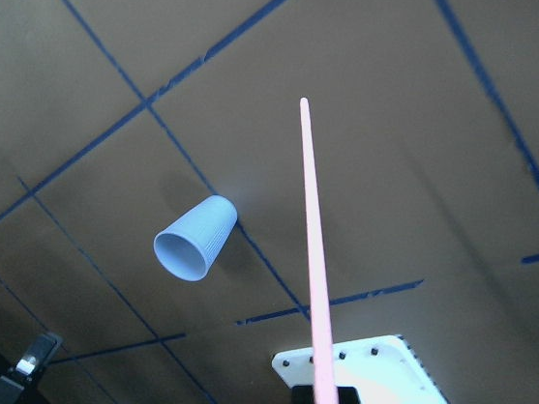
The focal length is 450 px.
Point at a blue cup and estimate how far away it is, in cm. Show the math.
Pixel: (216, 211)
Endpoints: (167, 269), (232, 204)
Span in pixels = sqrt((232 - 167)^2 + (269 - 204)^2) = 92 px
Actual span ≈ 12.6 cm
Depth = focal length * actual span / span in pixels = 450 * 12.6 / 92 = 61.6 cm
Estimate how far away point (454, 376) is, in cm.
64.7
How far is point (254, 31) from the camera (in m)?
0.50
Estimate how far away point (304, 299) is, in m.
0.69
